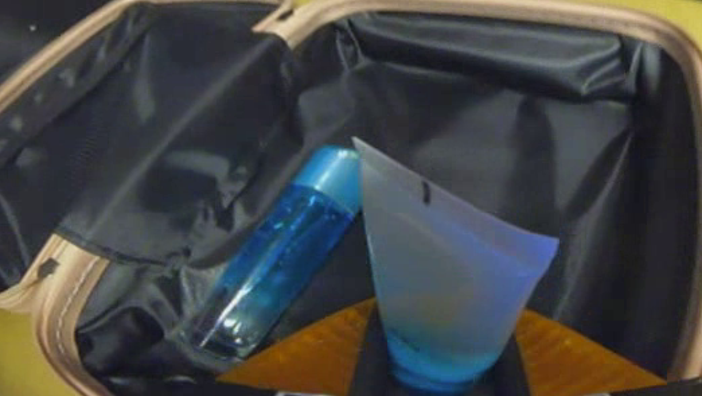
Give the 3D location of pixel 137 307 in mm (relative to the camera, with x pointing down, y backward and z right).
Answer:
(64, -191, -109)

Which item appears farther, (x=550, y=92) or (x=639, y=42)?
(x=550, y=92)

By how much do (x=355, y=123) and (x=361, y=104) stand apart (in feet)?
0.06

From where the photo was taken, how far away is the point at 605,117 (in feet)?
0.68

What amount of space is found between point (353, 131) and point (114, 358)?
0.647 feet

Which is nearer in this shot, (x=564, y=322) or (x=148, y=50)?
(x=564, y=322)

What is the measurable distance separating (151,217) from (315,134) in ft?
0.37

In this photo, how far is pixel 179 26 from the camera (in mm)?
283

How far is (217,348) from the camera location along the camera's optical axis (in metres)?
0.18

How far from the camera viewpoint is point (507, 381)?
0.294 feet

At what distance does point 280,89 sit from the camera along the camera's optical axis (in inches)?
9.61

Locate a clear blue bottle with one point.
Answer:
(276, 259)

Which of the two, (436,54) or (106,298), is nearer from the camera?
(106,298)

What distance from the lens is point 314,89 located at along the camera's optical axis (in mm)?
265

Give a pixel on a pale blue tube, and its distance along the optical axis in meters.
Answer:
[437,272], 0.099 meters

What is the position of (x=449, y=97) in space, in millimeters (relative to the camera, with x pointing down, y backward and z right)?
(-69, -248, 59)

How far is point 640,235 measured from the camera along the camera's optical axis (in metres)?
0.15

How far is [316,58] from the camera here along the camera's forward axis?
260 millimetres
